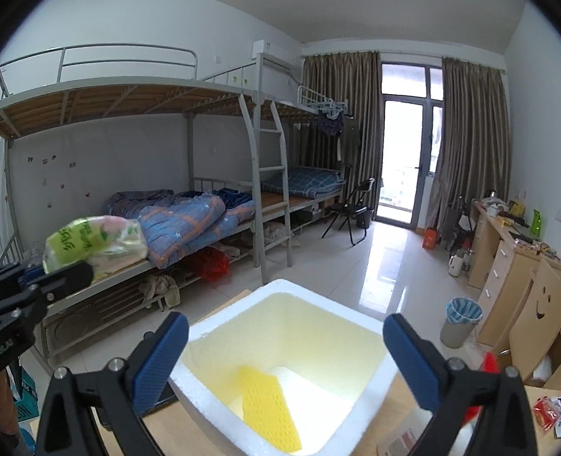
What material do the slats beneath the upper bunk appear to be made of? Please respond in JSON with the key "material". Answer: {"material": "wood"}
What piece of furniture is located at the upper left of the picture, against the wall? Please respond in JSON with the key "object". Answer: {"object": "bunk bed"}
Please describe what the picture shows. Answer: The picture shows a dormitory-style room in which a robotic gripper holds a green and white plastic package near an open white container, with beds, desks and a curtained glass door beyond.
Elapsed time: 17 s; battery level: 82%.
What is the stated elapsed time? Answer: The stated elapsed time is 17 seconds.
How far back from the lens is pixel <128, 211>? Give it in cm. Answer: 147cm
